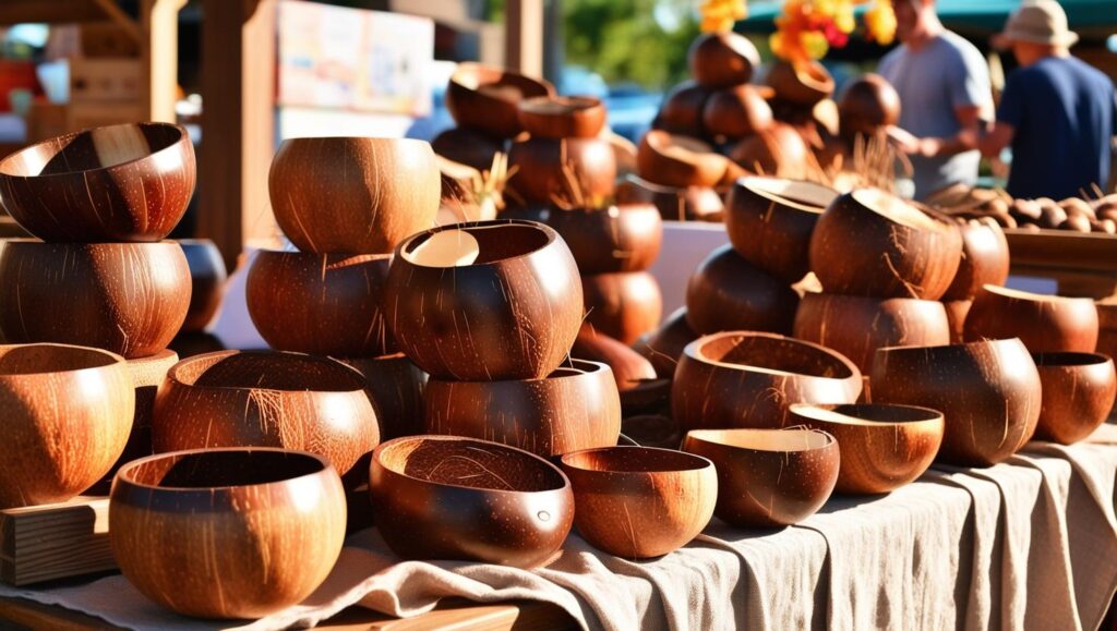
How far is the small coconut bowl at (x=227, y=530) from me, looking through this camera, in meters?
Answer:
About 1.051m from the camera.
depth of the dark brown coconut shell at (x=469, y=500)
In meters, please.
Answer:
I'd estimate 1.157m.
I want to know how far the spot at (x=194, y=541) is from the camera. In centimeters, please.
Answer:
The spot at (x=194, y=541) sits about 104.9cm away.
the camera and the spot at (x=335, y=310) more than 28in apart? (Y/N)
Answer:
Y.
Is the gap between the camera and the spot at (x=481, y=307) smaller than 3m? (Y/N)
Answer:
Y.
